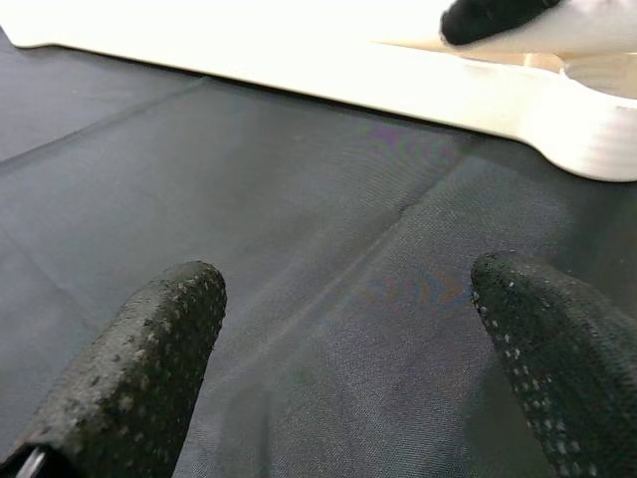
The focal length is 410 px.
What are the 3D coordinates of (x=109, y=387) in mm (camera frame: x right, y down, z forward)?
(-30, 21, 57)

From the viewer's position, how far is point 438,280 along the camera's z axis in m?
0.156

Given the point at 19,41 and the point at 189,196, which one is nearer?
the point at 189,196

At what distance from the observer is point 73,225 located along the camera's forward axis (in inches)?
7.83

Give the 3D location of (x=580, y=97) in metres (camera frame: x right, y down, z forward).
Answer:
(0.107, -0.058, 0.169)

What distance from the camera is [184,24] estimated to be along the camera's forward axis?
29.9cm

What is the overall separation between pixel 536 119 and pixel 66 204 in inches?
9.49

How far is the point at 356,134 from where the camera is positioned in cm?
23.7

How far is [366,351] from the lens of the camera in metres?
0.137

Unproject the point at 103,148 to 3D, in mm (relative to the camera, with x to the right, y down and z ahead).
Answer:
(-137, -54, 253)

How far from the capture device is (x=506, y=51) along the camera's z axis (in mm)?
186

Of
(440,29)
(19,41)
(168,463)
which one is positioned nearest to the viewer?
(168,463)

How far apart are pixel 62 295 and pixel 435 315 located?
0.148m

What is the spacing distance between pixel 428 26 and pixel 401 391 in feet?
0.563

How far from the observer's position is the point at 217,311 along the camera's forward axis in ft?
0.312

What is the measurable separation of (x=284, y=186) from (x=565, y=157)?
0.438 feet

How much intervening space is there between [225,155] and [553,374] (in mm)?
203

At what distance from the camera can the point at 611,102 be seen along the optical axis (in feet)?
0.524

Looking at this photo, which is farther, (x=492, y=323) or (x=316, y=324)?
(x=316, y=324)

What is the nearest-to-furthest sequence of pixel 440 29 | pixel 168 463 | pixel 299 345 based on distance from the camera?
pixel 168 463
pixel 299 345
pixel 440 29

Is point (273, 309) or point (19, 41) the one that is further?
point (19, 41)

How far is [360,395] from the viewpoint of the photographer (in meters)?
0.127

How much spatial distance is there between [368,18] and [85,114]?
0.210 meters
